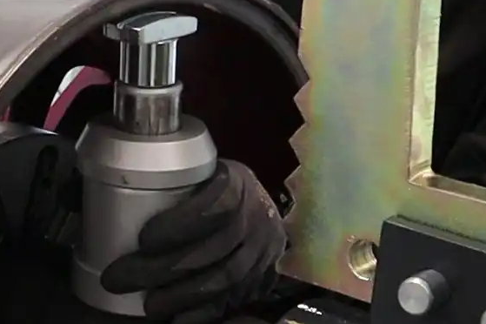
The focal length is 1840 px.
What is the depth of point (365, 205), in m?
1.112
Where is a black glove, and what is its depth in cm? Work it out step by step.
Location: (205, 253)
Edge pixels: (144, 301), (271, 201)
Size in pixels = √((271 − 144)² + (301 − 201)²) = 162 px
True size ≈ 10.6 cm
Distance = focal length × true size ÷ size in pixels = 1840 × 10.6 ÷ 162 = 120.4 cm
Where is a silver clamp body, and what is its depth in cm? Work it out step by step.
Location: (137, 155)
Edge pixels: (102, 307), (168, 14)
Size in pixels = √((168 − 102)² + (307 − 14)²) = 300 px
True size ≈ 19.8 cm
Distance = focal length × true size ÷ size in pixels = 1840 × 19.8 ÷ 300 = 121.4 cm
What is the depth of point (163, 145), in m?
1.209
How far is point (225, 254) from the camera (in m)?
1.199
